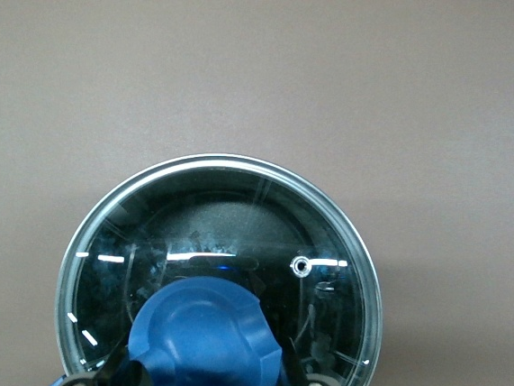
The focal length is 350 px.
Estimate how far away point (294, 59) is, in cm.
26.6
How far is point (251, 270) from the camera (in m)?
0.220
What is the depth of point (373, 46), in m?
0.264
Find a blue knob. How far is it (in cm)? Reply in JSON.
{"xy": [203, 361], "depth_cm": 15.4}
